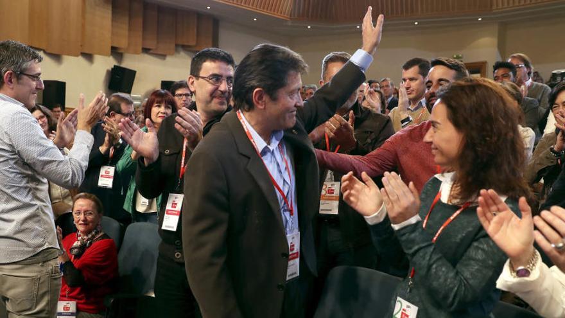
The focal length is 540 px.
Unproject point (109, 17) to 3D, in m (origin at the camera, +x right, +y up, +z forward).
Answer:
(-2.70, 2.20, 8.35)

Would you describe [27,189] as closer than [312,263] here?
No

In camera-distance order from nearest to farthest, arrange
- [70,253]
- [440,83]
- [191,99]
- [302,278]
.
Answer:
1. [302,278]
2. [440,83]
3. [70,253]
4. [191,99]

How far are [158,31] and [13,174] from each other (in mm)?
7606

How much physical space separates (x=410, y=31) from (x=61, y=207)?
8189mm

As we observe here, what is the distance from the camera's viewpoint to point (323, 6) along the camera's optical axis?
10234 millimetres

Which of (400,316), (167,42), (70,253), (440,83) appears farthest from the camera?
(167,42)

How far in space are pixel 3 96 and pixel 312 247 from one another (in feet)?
4.73

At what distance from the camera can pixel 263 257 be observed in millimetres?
1604

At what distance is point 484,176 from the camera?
1465 mm

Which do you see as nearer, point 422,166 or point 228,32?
point 422,166

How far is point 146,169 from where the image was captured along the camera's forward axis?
7.08ft

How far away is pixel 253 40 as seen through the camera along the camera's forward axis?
35.2 feet

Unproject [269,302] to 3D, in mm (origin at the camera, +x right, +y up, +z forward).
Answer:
(-40, -430, 1608)

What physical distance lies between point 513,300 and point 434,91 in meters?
1.02

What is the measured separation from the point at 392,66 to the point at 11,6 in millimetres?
6726

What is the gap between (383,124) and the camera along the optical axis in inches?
112

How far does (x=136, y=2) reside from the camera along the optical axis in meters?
8.84

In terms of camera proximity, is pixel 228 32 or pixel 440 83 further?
pixel 228 32

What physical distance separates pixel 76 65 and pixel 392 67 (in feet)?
19.2

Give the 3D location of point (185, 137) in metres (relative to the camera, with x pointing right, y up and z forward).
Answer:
(-0.37, 0.08, 2.05)

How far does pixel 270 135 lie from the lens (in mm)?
1782

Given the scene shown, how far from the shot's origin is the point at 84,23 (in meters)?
8.05
